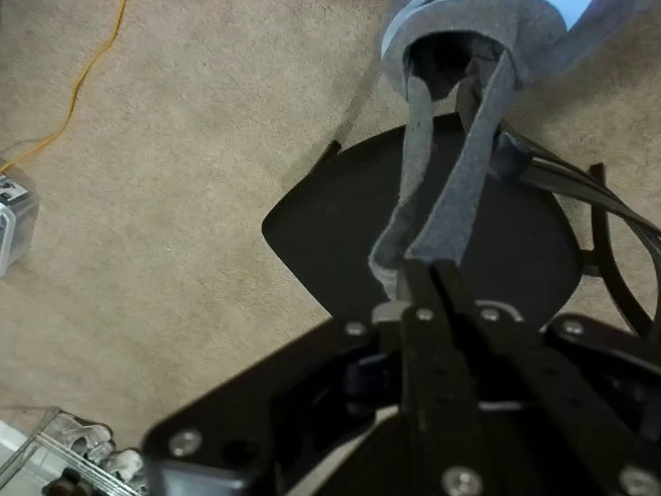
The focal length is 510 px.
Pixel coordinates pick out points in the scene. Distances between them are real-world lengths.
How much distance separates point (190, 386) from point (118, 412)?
45.2cm

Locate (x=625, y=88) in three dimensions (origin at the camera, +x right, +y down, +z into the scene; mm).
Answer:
(607, -328, 1028)

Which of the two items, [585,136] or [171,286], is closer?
[585,136]

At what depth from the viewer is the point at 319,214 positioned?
82.2cm

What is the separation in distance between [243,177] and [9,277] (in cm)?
109.4

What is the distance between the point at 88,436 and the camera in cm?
220.0

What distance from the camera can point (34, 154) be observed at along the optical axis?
1.542m

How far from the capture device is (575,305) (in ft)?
4.344

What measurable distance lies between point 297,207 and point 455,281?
2.288 feet

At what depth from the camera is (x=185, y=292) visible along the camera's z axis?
5.462 ft

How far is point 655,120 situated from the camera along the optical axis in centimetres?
104.1

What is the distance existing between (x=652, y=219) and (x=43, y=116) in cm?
161.7

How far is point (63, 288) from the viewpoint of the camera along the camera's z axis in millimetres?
1819

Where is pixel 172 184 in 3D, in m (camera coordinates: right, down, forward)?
(-0.453, -0.181, 1.459)

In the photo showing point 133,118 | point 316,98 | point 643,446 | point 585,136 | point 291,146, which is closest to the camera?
point 643,446

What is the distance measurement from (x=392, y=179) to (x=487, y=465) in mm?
705

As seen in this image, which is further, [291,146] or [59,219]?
[59,219]

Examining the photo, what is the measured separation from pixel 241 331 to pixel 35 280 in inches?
31.29

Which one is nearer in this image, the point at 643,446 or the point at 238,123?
the point at 643,446

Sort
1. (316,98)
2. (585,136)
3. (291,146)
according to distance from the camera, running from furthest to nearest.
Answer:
(291,146) → (316,98) → (585,136)

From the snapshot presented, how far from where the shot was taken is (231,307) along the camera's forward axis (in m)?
1.645

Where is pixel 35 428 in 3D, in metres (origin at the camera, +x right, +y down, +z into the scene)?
(-1.323, 0.812, 2.296)

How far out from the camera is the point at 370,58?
1.134 m
